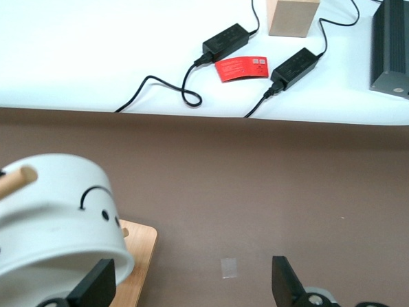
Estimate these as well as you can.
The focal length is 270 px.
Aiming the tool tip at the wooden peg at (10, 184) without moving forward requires 3.5 in left and 2.2 in up.
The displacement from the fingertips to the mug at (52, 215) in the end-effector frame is 3.4 in left, 1.2 in up and 0.0 in back.
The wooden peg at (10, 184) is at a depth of 5.1 in.
